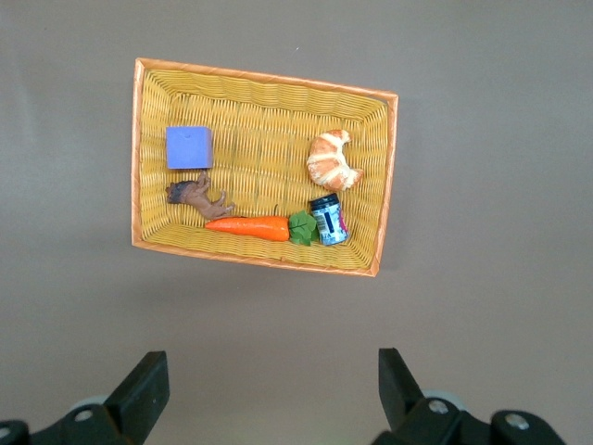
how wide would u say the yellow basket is 394 mm
